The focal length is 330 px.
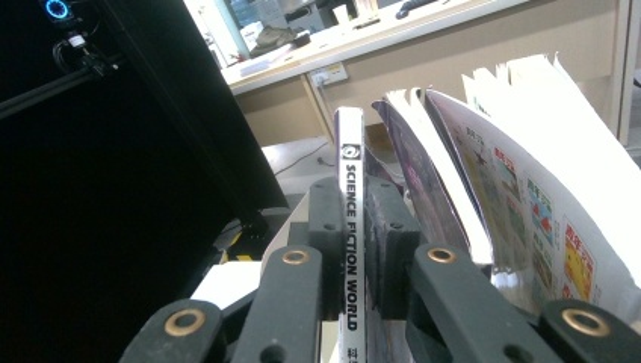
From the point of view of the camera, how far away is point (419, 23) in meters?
1.270

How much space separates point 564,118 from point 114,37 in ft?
4.922

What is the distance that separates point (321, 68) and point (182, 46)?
1.938 feet

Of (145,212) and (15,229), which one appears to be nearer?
(15,229)

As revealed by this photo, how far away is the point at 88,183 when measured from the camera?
1.186 meters

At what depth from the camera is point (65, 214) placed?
111.5cm

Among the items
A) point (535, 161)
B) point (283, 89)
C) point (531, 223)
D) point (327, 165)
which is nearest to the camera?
point (535, 161)

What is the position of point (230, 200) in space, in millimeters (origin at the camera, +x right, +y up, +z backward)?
(-454, -93, -1661)

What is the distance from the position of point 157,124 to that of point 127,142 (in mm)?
167

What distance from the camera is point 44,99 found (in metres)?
1.084

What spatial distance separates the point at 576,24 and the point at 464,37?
0.355m

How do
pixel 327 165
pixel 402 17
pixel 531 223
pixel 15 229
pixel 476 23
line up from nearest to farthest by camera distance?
pixel 531 223
pixel 15 229
pixel 476 23
pixel 402 17
pixel 327 165

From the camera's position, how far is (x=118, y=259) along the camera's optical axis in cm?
125.8

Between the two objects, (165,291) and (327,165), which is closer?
(165,291)

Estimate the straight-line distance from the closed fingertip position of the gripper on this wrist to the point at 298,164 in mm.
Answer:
2235

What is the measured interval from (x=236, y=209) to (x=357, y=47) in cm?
96.6

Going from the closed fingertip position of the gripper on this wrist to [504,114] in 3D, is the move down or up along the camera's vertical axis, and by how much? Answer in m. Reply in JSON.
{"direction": "up", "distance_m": 0.043}

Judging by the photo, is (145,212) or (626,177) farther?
(145,212)

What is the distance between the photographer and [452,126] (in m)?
0.231

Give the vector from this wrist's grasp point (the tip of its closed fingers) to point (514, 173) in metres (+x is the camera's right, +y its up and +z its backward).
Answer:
(0.091, 0.011, -0.055)

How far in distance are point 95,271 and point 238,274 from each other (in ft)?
2.999

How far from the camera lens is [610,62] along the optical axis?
1.175 meters

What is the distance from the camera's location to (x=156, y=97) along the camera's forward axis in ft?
4.519

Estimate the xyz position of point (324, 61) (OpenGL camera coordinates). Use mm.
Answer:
(18, 542, -1473)

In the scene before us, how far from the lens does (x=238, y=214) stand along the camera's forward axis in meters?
1.704

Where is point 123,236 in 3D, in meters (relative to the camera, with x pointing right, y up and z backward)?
(-0.774, -0.215, -1.282)

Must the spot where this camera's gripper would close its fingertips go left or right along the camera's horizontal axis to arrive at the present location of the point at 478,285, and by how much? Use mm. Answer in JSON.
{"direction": "right", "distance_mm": 21}
